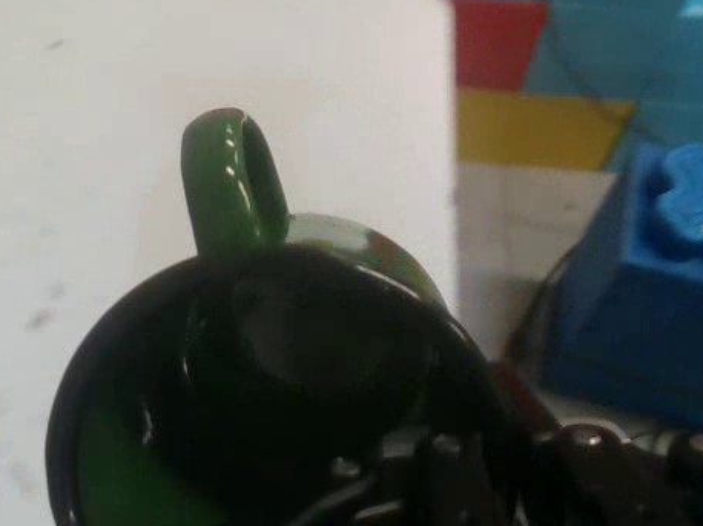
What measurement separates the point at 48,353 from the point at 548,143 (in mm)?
974

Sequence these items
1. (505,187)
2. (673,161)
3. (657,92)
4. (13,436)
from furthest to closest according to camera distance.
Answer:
1. (505,187)
2. (657,92)
3. (673,161)
4. (13,436)

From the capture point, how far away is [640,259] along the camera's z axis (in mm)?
1053

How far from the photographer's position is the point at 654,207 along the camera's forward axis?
41.57 inches

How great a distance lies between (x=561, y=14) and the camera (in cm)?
112.8

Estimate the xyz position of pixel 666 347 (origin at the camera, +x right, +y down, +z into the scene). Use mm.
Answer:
(388, 104, 1171)

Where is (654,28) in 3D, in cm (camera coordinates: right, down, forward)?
(36.7, -28.6, 115.3)

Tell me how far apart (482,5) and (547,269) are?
47.8cm

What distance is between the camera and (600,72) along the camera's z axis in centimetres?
121.9

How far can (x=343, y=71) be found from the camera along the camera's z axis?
643 mm

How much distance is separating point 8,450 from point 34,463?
1.6cm

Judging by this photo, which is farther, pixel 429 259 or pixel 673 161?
pixel 673 161

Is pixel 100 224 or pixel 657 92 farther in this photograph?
pixel 657 92

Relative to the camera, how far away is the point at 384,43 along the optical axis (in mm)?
661

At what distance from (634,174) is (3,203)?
78.4 cm

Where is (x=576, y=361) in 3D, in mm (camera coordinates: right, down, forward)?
(300, 132, 1262)

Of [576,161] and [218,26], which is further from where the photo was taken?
[576,161]

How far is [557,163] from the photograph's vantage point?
4.557 ft

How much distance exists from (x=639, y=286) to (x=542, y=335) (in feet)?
1.01

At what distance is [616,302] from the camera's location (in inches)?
44.22

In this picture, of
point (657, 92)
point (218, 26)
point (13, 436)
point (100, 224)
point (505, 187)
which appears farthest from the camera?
point (505, 187)

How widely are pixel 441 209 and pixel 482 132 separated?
757mm

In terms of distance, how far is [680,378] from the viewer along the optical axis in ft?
4.00
